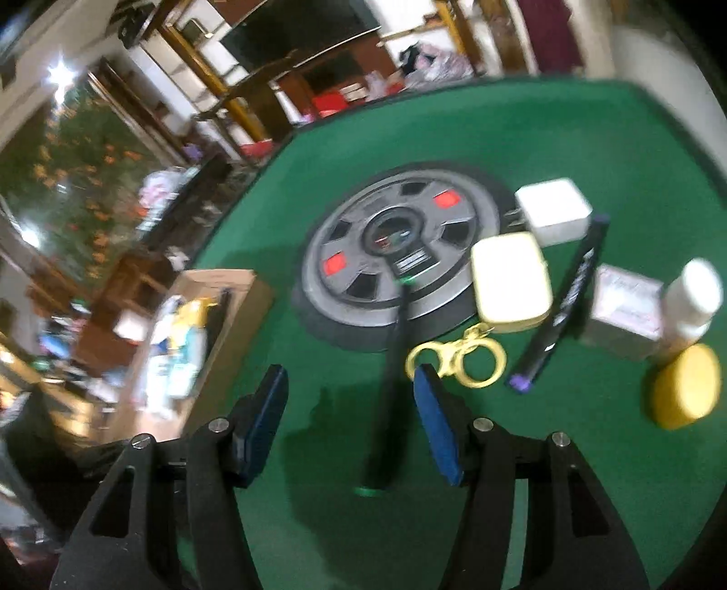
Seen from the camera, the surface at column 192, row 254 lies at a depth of 0.497 metres.
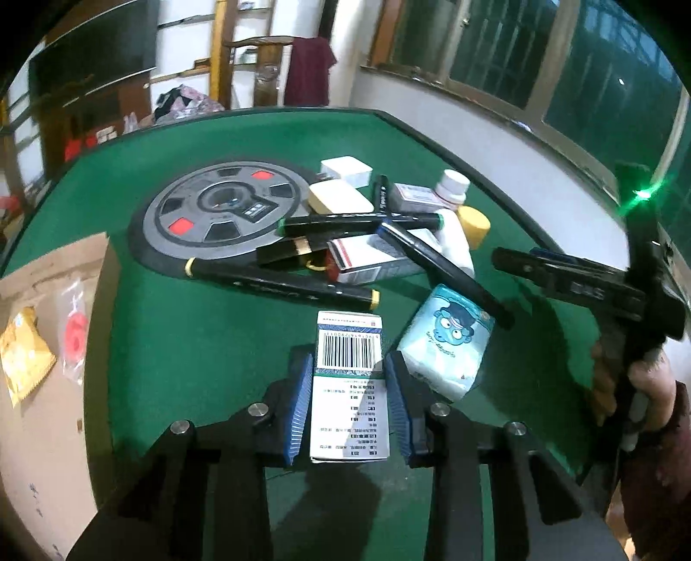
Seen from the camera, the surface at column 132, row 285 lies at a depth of 0.175 metres.
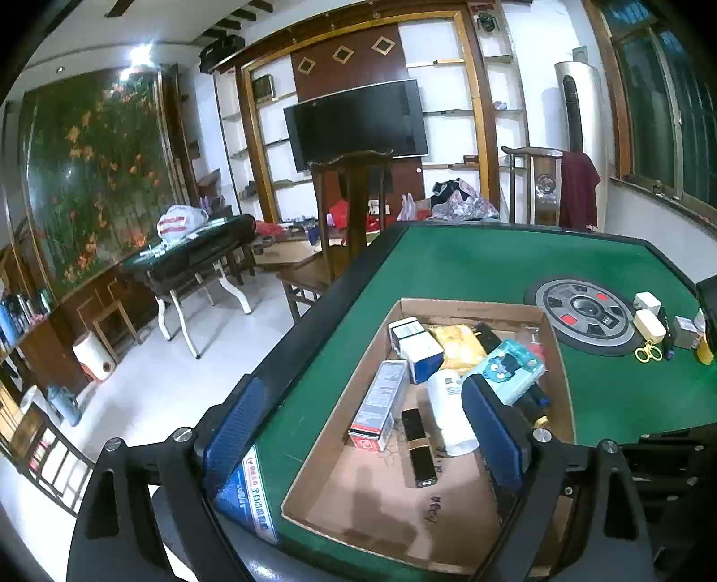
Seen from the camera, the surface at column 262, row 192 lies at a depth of 2.611 metres.
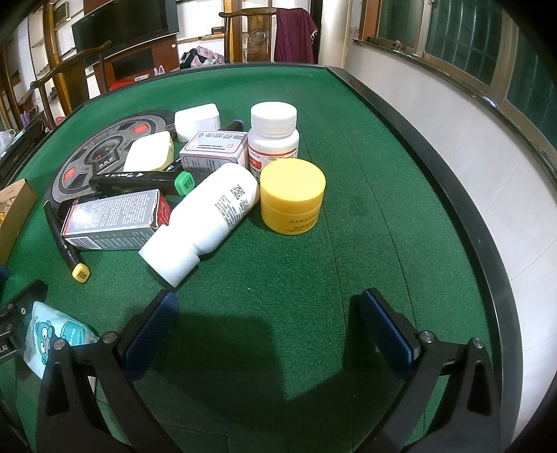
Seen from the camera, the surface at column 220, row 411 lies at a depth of 0.078 metres.
